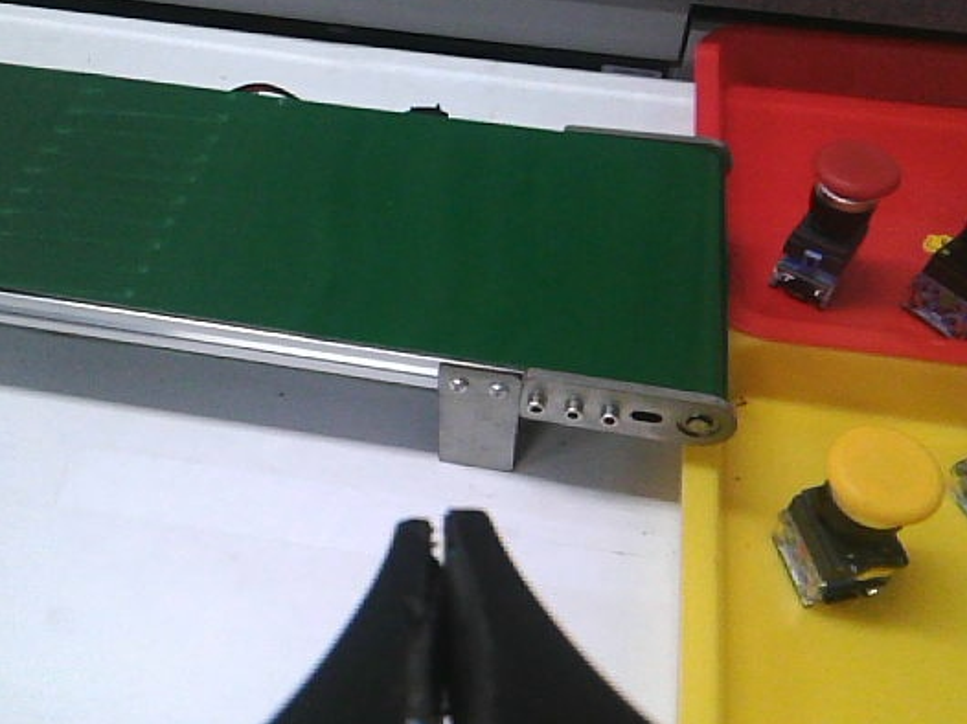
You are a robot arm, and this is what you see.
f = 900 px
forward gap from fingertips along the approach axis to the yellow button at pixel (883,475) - 0.173 m
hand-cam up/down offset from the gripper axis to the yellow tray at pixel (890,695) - down by 0.167 m
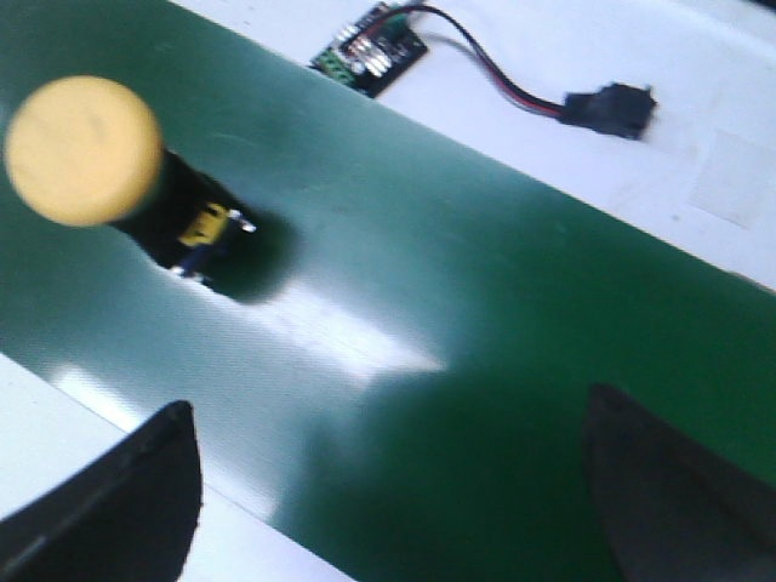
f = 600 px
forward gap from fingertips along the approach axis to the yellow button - 0.029 m
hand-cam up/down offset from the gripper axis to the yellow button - up by 0.051 m
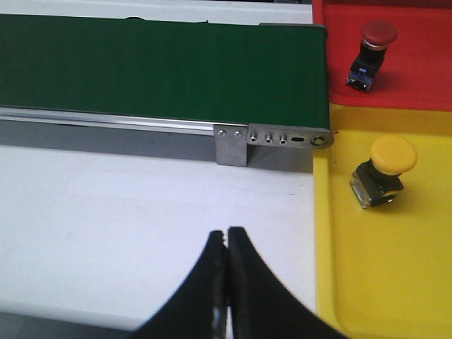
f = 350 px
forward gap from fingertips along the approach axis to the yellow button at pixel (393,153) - 0.182 m
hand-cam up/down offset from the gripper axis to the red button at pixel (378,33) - up by 0.067 m
